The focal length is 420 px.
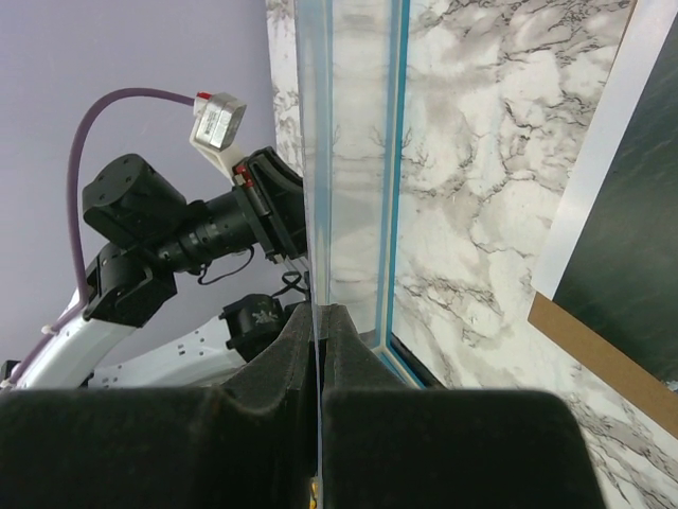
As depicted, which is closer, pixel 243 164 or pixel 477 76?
pixel 477 76

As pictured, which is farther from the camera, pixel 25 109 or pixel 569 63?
pixel 25 109

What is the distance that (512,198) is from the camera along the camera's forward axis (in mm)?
263

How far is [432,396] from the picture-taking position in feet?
0.109

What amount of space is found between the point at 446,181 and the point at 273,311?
334mm

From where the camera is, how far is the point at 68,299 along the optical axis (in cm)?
73.6

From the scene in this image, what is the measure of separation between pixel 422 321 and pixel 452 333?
0.151ft

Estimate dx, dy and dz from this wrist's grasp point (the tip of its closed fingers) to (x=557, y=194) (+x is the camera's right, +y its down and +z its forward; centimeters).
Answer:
(12.7, -5.5, 8.3)

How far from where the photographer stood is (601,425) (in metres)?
0.234

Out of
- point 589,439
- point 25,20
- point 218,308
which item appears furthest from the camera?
point 218,308

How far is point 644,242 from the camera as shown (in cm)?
18.7

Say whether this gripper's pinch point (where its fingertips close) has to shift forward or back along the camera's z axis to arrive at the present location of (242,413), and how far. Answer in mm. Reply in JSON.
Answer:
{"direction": "back", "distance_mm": 108}

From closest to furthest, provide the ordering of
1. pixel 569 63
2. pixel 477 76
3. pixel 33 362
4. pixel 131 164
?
pixel 569 63, pixel 477 76, pixel 131 164, pixel 33 362

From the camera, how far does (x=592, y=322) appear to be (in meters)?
0.220

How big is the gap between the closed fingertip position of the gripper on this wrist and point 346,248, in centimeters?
25.8

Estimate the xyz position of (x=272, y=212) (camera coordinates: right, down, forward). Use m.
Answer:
(-0.063, -0.040, 0.378)

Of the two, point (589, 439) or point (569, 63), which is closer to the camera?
point (569, 63)

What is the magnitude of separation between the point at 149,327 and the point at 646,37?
0.864 metres

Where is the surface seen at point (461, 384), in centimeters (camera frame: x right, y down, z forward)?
(10.2, 10.9, 35.4)

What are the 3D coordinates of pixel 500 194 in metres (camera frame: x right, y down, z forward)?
(0.104, -0.041, 0.271)

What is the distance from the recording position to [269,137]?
2.527ft

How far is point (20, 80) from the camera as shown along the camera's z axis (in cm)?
60.0

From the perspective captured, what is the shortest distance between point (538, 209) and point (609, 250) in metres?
0.052

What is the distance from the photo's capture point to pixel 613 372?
215 mm

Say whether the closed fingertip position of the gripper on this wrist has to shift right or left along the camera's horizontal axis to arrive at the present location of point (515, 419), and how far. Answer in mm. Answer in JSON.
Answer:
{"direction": "right", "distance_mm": 19}

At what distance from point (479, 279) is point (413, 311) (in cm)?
10.8

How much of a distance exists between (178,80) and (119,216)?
0.428 metres
